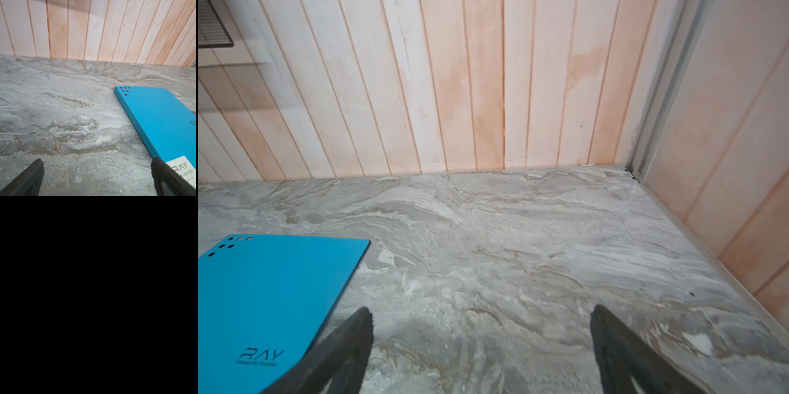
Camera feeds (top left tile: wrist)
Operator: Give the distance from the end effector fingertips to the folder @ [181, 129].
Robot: The gap is 0.28 meters.
